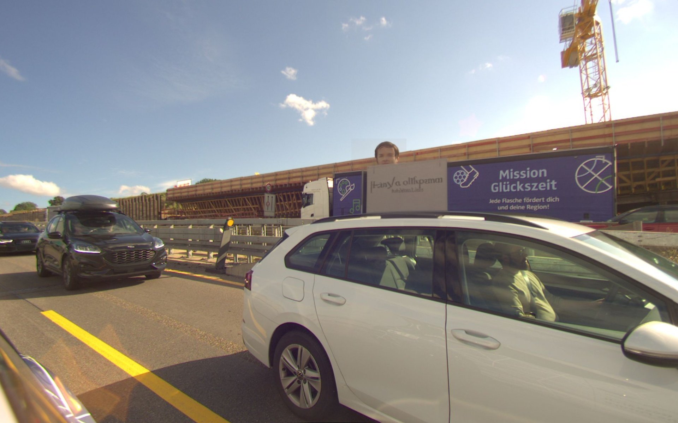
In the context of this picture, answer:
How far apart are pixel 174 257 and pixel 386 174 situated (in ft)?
37.1

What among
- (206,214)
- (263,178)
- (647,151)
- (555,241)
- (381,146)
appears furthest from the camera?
(206,214)

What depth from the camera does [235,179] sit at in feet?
123

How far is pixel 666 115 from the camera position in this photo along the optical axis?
1634 centimetres

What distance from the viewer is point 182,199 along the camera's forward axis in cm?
4421

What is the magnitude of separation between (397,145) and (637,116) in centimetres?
1310

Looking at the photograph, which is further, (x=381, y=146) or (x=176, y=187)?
(x=176, y=187)

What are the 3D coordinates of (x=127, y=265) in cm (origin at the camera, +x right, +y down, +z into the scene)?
(-449, 116, 765)

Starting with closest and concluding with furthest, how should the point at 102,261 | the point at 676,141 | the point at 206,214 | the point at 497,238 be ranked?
the point at 497,238
the point at 102,261
the point at 676,141
the point at 206,214

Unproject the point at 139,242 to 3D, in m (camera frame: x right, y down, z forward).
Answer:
(-4.23, 0.68, 7.67)

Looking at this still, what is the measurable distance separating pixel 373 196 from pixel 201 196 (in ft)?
92.9

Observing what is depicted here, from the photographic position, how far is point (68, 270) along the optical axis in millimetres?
7259

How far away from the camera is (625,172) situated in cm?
1283

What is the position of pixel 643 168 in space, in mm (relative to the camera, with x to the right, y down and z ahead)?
(11040, -1444, 12547)

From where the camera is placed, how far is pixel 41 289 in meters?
7.49

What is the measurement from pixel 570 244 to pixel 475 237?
432 millimetres

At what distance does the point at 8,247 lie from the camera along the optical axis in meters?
14.8

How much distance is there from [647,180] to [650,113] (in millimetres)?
6727

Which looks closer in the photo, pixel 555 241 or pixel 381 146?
pixel 555 241

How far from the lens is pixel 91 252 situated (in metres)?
7.17

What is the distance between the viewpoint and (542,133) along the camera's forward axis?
19.5m

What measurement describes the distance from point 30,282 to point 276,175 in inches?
999

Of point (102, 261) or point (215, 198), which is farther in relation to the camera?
point (215, 198)
